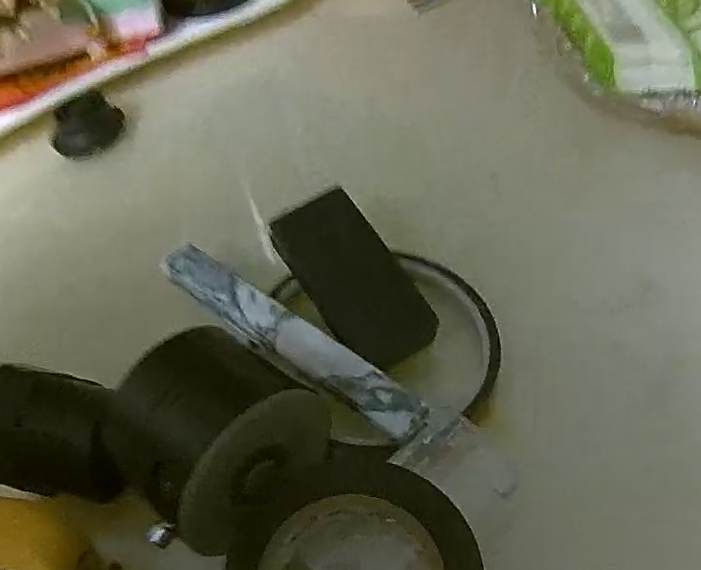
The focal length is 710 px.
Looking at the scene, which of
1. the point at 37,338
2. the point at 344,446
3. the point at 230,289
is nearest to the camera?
the point at 344,446

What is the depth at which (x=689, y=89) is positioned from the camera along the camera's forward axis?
0.31 m

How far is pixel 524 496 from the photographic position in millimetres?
220

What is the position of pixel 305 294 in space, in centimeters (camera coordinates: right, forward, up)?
(-1.7, 27.5, -0.4)

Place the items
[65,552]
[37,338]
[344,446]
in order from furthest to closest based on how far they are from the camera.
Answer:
[37,338] → [344,446] → [65,552]

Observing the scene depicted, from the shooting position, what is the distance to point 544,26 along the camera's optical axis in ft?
1.23

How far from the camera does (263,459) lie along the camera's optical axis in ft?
0.64

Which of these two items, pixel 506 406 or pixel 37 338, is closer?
pixel 506 406

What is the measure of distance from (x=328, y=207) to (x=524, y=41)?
7.72 inches

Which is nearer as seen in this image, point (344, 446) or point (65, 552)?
point (65, 552)

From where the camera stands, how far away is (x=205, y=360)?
197 mm

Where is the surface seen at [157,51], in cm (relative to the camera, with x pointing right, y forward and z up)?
(-10.7, 38.2, 13.5)

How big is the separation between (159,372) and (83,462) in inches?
1.62

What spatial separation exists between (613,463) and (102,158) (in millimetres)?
281

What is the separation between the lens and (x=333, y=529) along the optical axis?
0.646ft

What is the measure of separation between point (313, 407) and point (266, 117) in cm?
20.0

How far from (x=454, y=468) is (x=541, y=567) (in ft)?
0.14

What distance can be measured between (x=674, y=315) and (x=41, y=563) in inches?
9.40

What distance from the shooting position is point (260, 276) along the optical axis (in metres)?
0.29

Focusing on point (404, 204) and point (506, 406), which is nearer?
point (506, 406)

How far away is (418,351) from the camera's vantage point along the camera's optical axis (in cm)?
25.1

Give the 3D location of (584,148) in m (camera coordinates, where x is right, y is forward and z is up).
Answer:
(0.109, 0.324, 0.068)

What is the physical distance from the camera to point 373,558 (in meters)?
0.20
